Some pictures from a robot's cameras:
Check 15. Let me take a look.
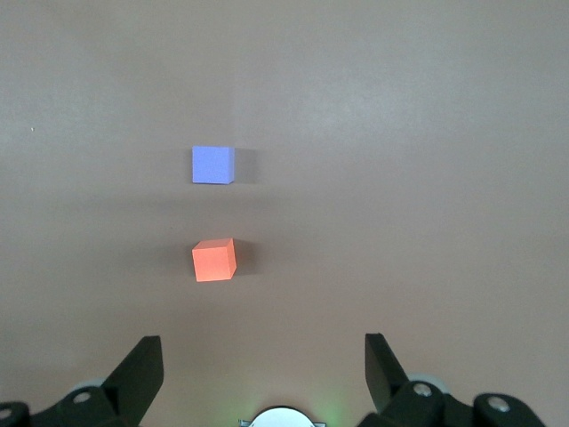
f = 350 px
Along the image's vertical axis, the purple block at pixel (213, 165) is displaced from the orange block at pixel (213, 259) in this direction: up.
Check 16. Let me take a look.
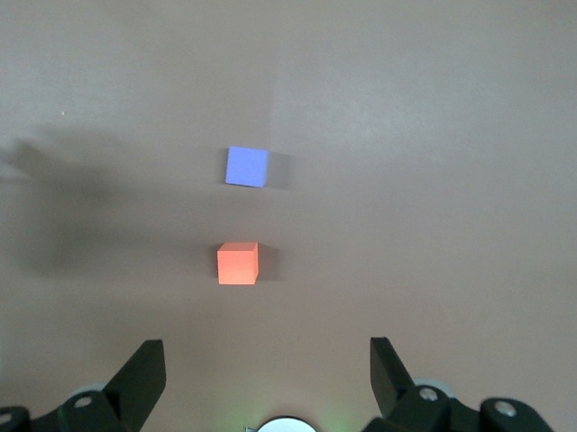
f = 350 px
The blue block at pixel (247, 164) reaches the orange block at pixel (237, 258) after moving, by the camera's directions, 0.02 m left, 0.16 m down and 0.03 m forward.
